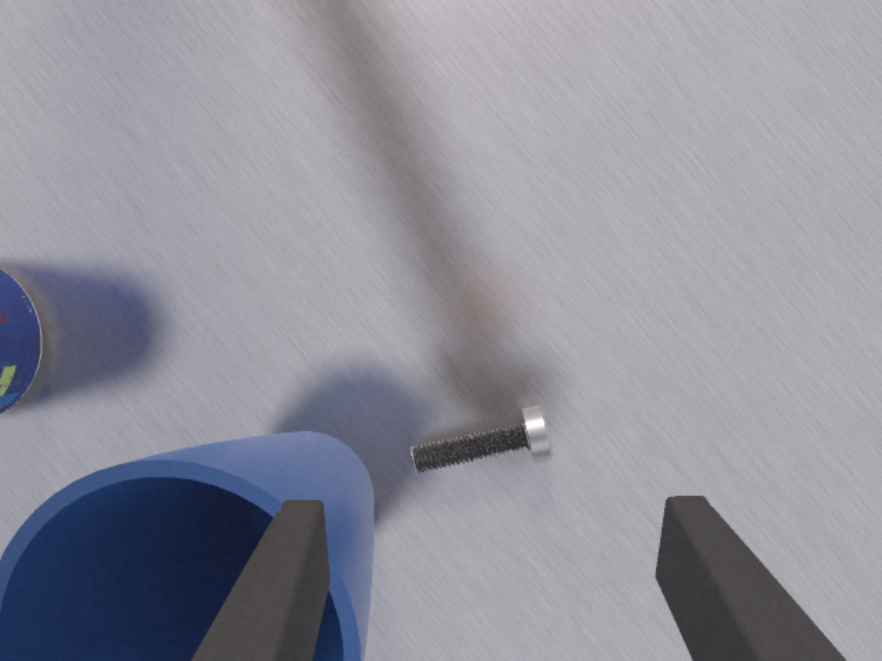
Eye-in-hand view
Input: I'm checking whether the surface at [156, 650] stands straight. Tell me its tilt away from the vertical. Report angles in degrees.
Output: 8
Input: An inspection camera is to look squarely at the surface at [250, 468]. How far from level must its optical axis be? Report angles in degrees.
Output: 6
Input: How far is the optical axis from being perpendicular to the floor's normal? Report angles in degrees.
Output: 85
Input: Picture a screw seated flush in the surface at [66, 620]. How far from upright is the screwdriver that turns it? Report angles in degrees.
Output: 83
